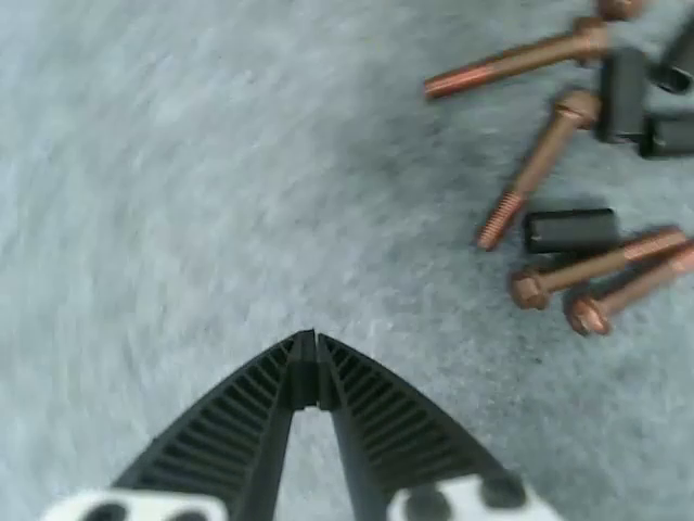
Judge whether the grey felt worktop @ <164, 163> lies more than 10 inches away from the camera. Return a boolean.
False
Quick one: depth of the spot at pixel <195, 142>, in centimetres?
Close to 18.6 centimetres.
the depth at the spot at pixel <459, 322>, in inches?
It's 8.1 inches away.
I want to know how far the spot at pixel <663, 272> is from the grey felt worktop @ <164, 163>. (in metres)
~0.192 metres
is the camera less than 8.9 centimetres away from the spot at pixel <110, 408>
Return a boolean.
False
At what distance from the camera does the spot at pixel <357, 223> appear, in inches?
Close to 7.7 inches.
